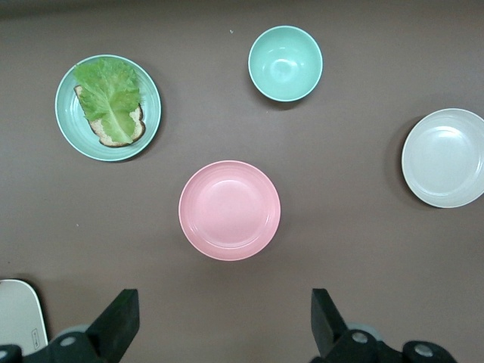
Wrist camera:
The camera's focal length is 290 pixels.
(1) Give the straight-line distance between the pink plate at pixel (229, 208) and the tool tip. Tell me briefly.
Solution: My estimate: 16.5 inches.
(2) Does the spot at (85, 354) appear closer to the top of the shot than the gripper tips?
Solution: No.
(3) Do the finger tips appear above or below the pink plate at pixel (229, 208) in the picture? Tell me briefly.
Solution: In the picture, the finger tips are below the pink plate at pixel (229, 208).
